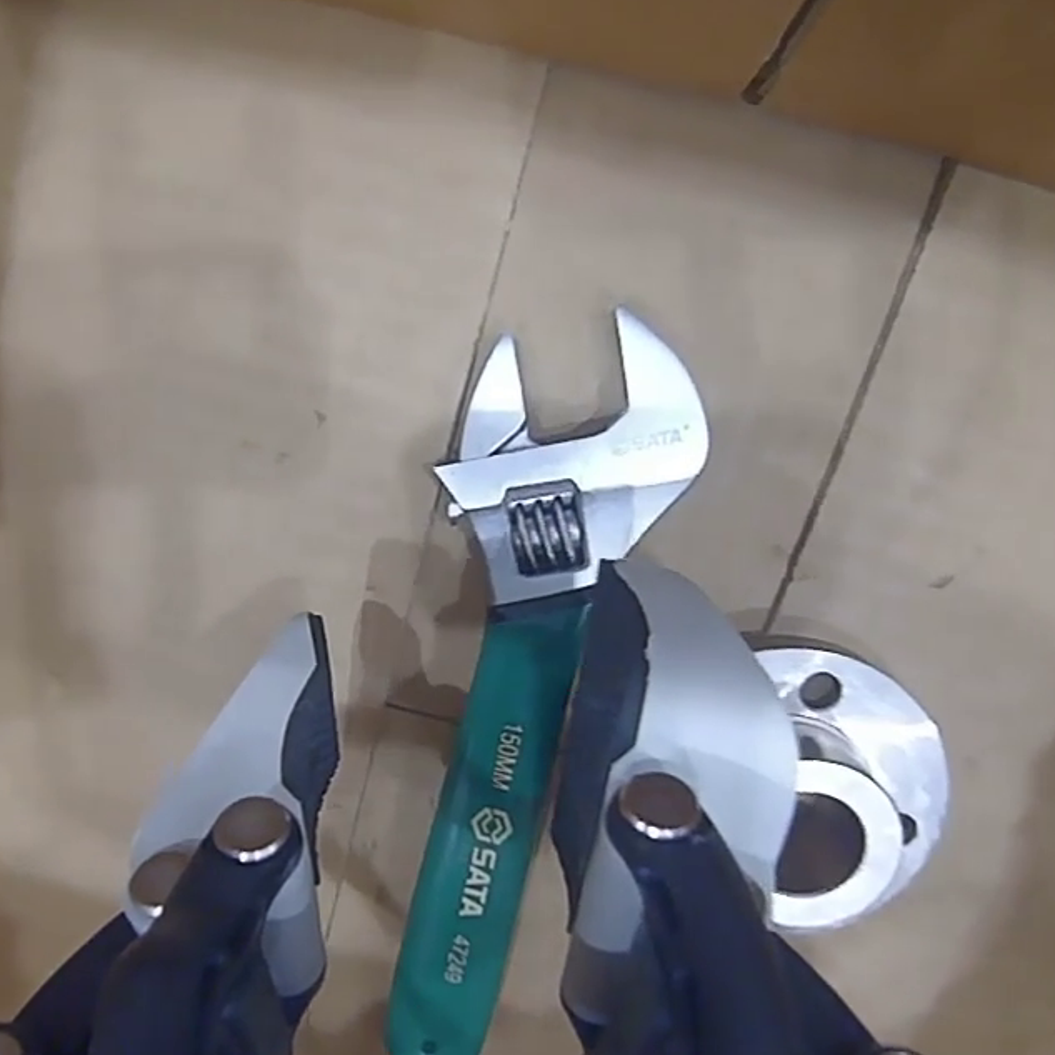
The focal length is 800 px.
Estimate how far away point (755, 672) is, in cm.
10.0
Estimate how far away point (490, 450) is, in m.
0.13
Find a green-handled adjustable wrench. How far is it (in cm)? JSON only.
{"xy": [555, 509], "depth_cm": 13.1}
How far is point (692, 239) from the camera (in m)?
0.12
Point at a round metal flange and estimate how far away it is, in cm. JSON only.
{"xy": [874, 784], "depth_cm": 12.4}
